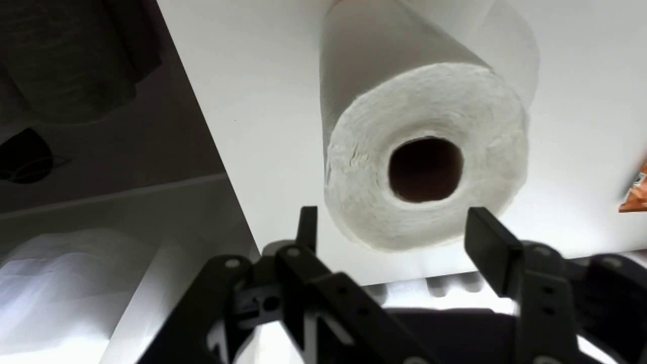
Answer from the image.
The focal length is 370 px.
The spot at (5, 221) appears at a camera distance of 154 cm.
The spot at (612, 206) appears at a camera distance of 58 cm.
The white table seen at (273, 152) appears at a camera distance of 52 cm.
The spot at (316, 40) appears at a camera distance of 43 cm.
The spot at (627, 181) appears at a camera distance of 55 cm.
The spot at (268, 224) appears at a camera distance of 60 cm.
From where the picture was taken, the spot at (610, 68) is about 46 cm away.
